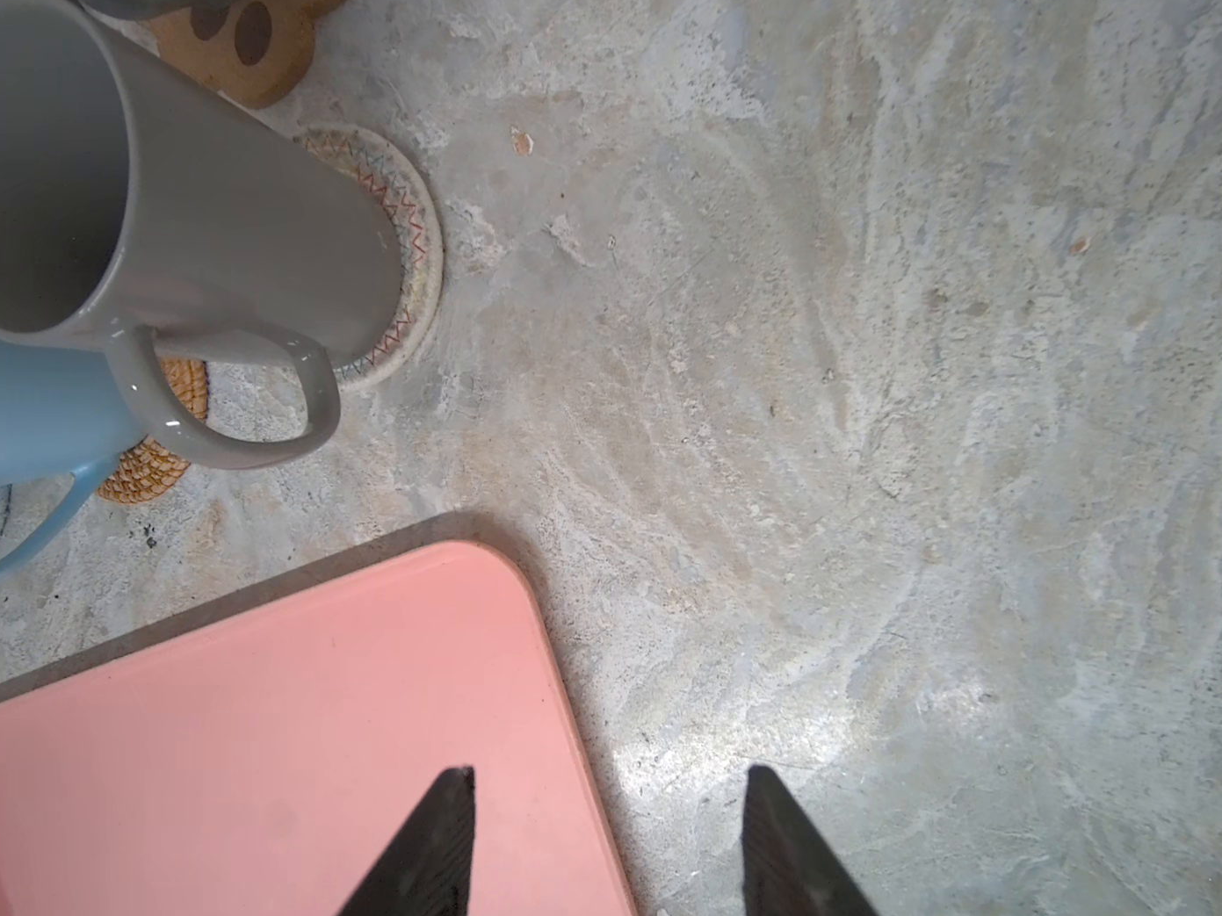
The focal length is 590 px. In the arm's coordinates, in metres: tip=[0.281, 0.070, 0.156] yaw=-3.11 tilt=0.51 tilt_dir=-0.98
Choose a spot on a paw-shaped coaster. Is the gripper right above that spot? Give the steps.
Paw-shaped coaster: pixel (241, 49)
Going straight down, the gripper lands at: (692, 587)
Gap right in the picture ~ -0.200 m
Gap up in the picture ~ 0.218 m
Picture right, in the arm's axes = (cos(yaw), sin(yaw)) = (cos(-3.11), sin(-3.11)) = (-1.000, -0.032)
Picture up, in the arm's axes = (-sin(yaw), cos(yaw)) = (0.032, -1.000)
Move = gap right * picture right + gap up * picture up = -0.200 * (-1.000, -0.032) + 0.218 * (0.032, -1.000) = (0.207, -0.212) m
Target = tip + move = (0.281, 0.070) + (0.207, -0.212) = (0.488, -0.142) m
Distance to move = sqrt(0.207**2 + (-0.212)**2) = 0.296 m
Lined up (within 0.02 m)? 0.296 >= 0.02, so no
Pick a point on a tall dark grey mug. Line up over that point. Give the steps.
Tall dark grey mug: pixel (129, 225)
Going straight down, the gripper lands at: (692, 587)
Gap right in the picture ~ -0.122 m
Gap up in the picture ~ 0.104 m
Picture right, in the arm's axes = (cos(yaw), sin(yaw)) = (cos(-3.11), sin(-3.11)) = (-1.000, -0.032)
Picture up, in the arm's axes = (-sin(yaw), cos(yaw)) = (0.032, -1.000)
Move = gap right * picture right + gap up * picture up = -0.122 * (-1.000, -0.032) + 0.104 * (0.032, -1.000) = (0.125, -0.100) m
Target = tip + move = (0.281, 0.070) + (0.125, -0.100) = (0.406, -0.030) m
Distance to move = sqrt(0.125**2 + (-0.100)**2) = 0.160 m
Lined up already (within 0.02 m)? 0.160 >= 0.02, so no
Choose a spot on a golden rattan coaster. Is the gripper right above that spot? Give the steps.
Golden rattan coaster: pixel (153, 478)
Going straight down, the gripper lands at: (692, 587)
Gap right in the picture ~ -0.269 m
Gap up in the picture ~ 0.038 m
Picture right, in the arm's axes = (cos(yaw), sin(yaw)) = (cos(-3.11), sin(-3.11)) = (-1.000, -0.032)
Picture up, in the arm's axes = (-sin(yaw), cos(yaw)) = (0.032, -1.000)
Move = gap right * picture right + gap up * picture up = -0.269 * (-1.000, -0.032) + 0.038 * (0.032, -1.000) = (0.270, -0.029) m
Target = tip + move = (0.281, 0.070) + (0.270, -0.029) = (0.551, 0.041) m
Distance to move = sqrt(0.270**2 + (-0.029)**2) = 0.272 m
Lined up (within 0.02 m)? 0.272 >= 0.02, so no
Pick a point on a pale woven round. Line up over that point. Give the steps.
Pale woven round: pixel (352, 148)
Going straight down, the gripper lands at: (692, 587)
Gap right in the picture ~ -0.144 m
Gap up in the picture ~ 0.172 m
Picture right, in the arm's axes = (cos(yaw), sin(yaw)) = (cos(-3.11), sin(-3.11)) = (-1.000, -0.032)
Picture up, in the arm's axes = (-sin(yaw), cos(yaw)) = (0.032, -1.000)
Move = gap right * picture right + gap up * picture up = -0.144 * (-1.000, -0.032) + 0.172 * (0.032, -1.000) = (0.150, -0.167) m
Target = tip + move = (0.281, 0.070) + (0.150, -0.167) = (0.431, -0.097) m
Distance to move = sqrt(0.150**2 + (-0.167)**2) = 0.224 m
Lined up already (within 0.02 m)? 0.224 >= 0.02, so no
